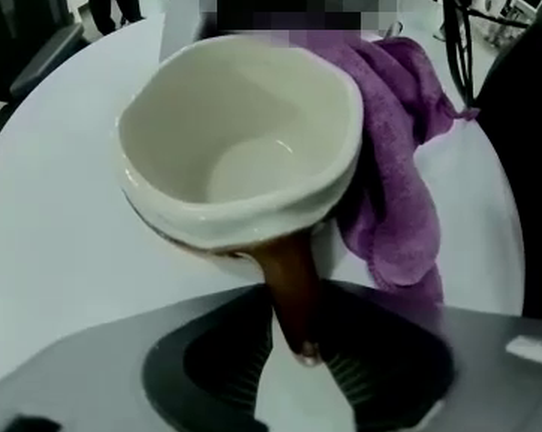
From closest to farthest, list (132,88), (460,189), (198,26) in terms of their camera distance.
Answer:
(198,26) → (460,189) → (132,88)

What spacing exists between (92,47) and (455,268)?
0.43 metres

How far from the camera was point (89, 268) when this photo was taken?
123mm

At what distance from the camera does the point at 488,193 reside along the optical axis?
0.14m

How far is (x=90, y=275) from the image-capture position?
0.12m

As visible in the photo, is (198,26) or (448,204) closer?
(198,26)

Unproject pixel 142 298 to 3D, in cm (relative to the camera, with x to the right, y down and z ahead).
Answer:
(-7.1, 4.8, 11.9)

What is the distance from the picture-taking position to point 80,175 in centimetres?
14.4

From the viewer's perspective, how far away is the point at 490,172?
143 millimetres

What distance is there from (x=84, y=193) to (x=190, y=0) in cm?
14.3

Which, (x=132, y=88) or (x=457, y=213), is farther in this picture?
(x=132, y=88)

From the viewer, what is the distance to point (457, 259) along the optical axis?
120 millimetres

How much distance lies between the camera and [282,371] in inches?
4.04

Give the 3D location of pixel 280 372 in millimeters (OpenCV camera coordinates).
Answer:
(4, 77, 102)

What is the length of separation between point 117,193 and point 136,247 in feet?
0.14

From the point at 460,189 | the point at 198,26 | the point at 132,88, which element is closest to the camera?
the point at 198,26

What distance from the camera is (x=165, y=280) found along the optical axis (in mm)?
123

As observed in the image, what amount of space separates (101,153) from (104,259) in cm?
8.4

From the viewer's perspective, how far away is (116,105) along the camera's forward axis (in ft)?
0.55

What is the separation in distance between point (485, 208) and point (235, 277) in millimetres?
186

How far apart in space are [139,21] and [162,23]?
0.04 meters

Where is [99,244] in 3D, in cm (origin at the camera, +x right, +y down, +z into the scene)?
(-10.8, 2.1, 12.8)

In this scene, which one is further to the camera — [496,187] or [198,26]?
[496,187]
